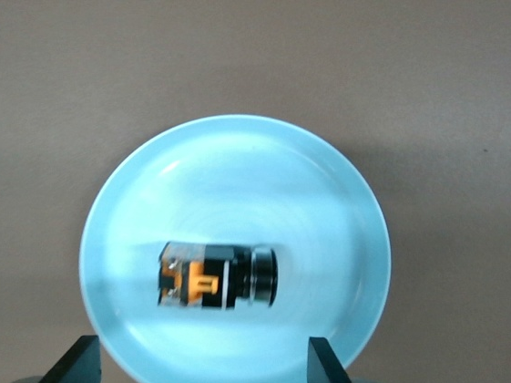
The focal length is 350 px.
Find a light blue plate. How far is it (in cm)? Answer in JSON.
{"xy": [240, 180], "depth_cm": 21.3}
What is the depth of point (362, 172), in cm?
22.0
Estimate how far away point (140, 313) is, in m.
0.227
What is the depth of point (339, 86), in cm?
21.0
